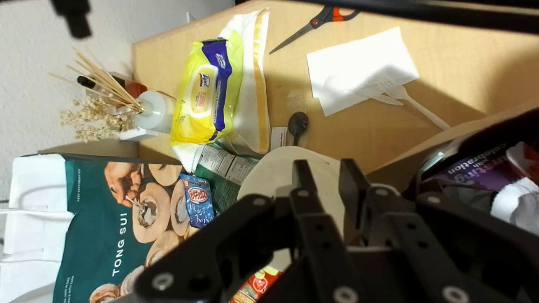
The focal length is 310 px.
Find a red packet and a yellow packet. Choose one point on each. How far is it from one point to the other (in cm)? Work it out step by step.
Red packet: at (262, 279), depth ≈ 49.9 cm
Yellow packet: at (210, 83), depth ≈ 59.4 cm
Gap across the image ≈ 35.3 cm
Depth gap = 59.4 - 49.9 = 9.5 cm
Straight-line distance = √(gap across the image² + depth gap²) = √(35.3² + 9.5²) = 36.6 cm
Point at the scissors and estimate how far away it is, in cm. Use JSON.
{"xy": [330, 15], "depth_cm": 56.2}
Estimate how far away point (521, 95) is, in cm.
45.6
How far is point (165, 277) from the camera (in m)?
0.083
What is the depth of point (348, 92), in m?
0.541
